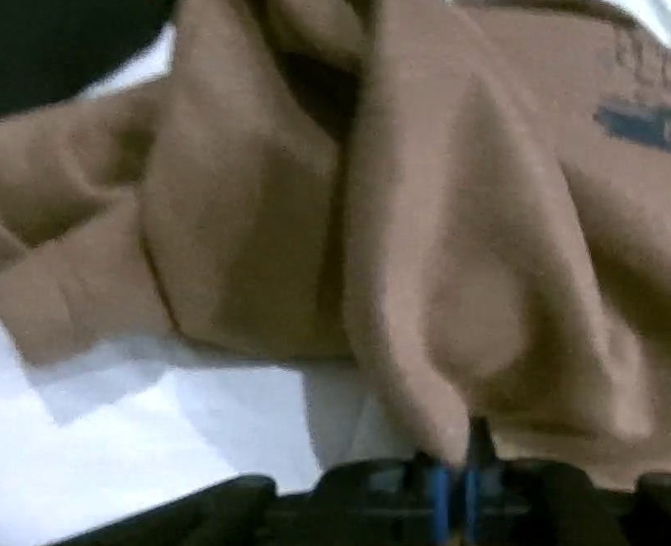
**Depth comparison between the spot at pixel 170,366 and the spot at pixel 59,347: which is farther?
A) the spot at pixel 170,366 B) the spot at pixel 59,347**
A) the spot at pixel 170,366

**Measure the spot at pixel 172,310 to the spot at pixel 399,206, straight line.
A) 0.05m B) 0.12m C) 0.08m**
C) 0.08m

**depth of the spot at pixel 399,206
A) 0.12m B) 0.18m**
A) 0.12m

**At what distance from the camera does the spot at pixel 106,293 appear?
A) 0.15m B) 0.08m**
A) 0.15m

